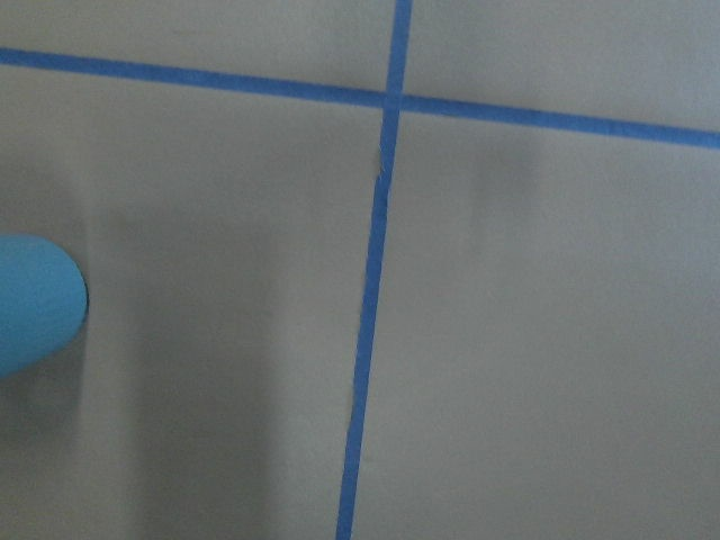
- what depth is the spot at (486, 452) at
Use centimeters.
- 33.8 centimeters
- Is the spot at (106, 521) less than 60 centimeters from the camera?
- yes
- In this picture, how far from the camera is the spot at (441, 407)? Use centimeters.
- 33.5 centimeters
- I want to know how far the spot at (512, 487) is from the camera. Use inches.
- 13.4 inches
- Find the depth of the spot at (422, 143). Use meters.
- 0.320 meters
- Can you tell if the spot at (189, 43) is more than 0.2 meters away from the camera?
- yes
